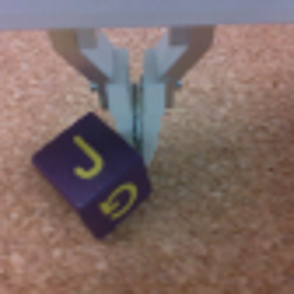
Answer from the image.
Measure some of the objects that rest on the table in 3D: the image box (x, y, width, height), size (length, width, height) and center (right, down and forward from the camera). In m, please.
purple letter cube: [32, 112, 118, 126], [0.034, 0.033, 0.041], [-0.022, 0.016, 0.162] m

